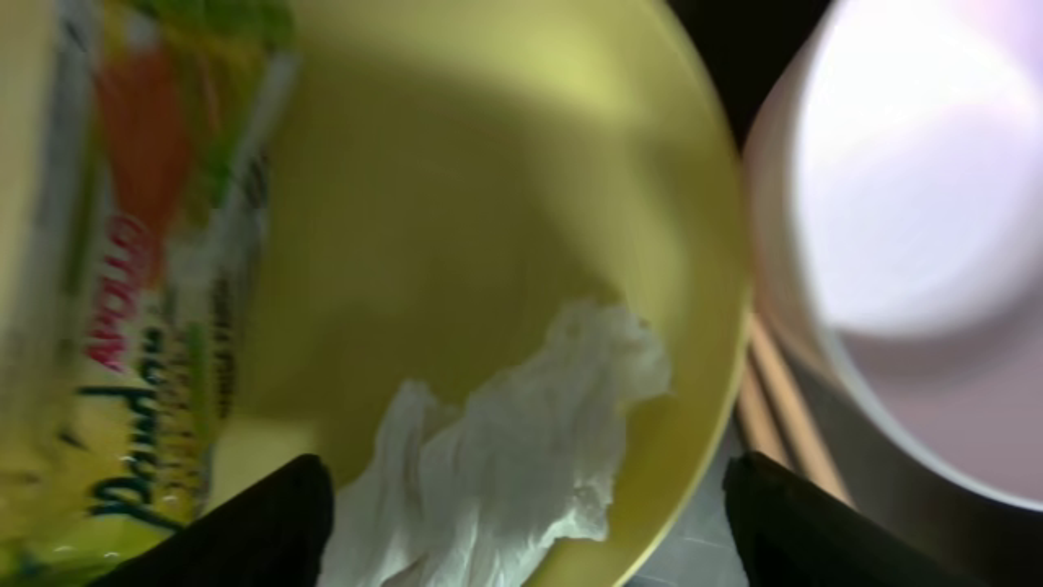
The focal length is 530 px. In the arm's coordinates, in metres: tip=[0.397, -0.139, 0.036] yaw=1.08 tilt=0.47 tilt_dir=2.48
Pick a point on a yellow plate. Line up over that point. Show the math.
Yellow plate: at (506, 172)
Spot straight below the gripper: (514, 453)
Gap right in the picture ~ -0.002 m
Gap up in the picture ~ 0.065 m
Picture right, in the arm's axes = (cos(yaw), sin(yaw)) = (cos(1.08), sin(1.08)) = (0.471, 0.882)
Picture up, in the arm's axes = (-sin(yaw), cos(yaw)) = (-0.882, 0.471)
Move = gap right * picture right + gap up * picture up = -0.002 * (0.471, 0.882) + 0.065 * (-0.882, 0.471) = (-0.058, 0.029) m
Target = tip + move = (0.397, -0.139) + (-0.058, 0.029) = (0.339, -0.110) m
Length of the move = sqrt((-0.058)**2 + 0.029**2) = 0.065 m
Lined up already (within 0.02 m)? 0.065 >= 0.02, so no
